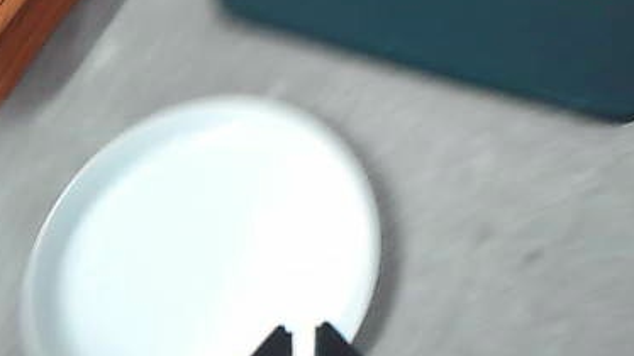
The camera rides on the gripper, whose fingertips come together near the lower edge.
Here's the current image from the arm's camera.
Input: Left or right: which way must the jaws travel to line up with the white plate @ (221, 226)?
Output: left
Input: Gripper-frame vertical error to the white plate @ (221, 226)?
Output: 10.4 cm down
